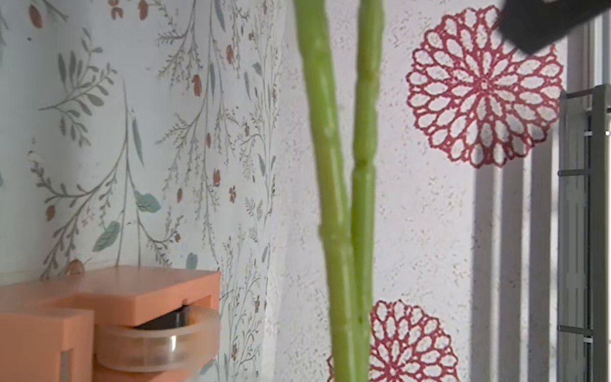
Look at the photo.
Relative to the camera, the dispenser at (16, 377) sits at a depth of 129 millimetres.
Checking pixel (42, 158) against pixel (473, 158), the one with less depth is pixel (42, 158).
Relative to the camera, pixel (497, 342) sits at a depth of 512 millimetres.
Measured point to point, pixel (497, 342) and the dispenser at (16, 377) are 525 millimetres apart.
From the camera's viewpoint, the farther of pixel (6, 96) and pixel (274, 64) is pixel (274, 64).
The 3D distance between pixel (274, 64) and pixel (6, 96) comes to 386 millimetres.
